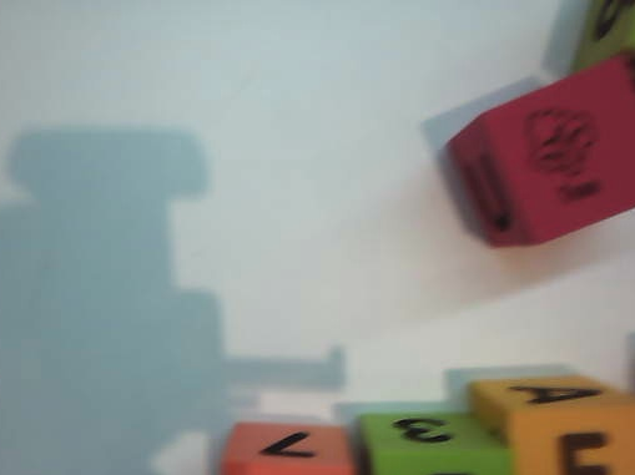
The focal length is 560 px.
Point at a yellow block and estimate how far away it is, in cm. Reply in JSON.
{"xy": [571, 463], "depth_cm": 20.4}
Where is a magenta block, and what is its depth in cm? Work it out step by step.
Location: (547, 155)
Edge pixels: (532, 92), (590, 223)
Size in pixels = sqrt((590 - 532)^2 + (223 - 92)^2) = 143 px
Physical size ≈ 4.9 cm
Distance = focal length * physical size / size in pixels = 560 * 4.9 / 143 = 19.2 cm
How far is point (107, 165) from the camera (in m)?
0.26
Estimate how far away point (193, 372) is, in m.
0.27
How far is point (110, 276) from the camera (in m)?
0.27
